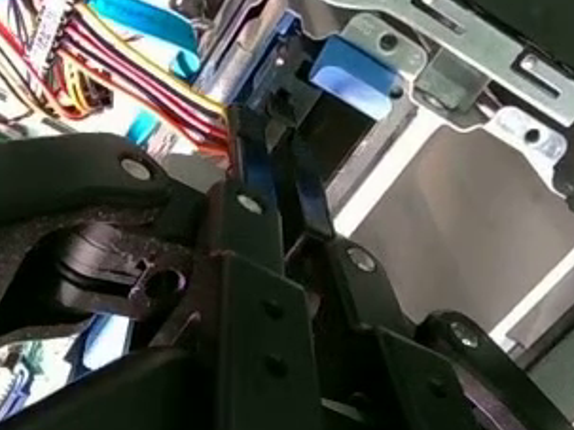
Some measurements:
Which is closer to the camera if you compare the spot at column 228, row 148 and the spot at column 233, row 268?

the spot at column 233, row 268

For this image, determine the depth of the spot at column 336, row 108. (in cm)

15.7 cm

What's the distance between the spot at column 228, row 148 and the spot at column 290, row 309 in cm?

6.5 cm

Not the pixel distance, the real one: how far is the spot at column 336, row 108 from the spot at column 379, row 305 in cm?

5.2 cm

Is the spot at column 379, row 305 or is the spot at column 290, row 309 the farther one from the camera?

the spot at column 379, row 305

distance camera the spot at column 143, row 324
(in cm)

11.5 cm

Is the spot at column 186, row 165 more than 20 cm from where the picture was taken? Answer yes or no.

no

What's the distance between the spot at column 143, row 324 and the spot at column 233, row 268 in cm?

2.6 cm

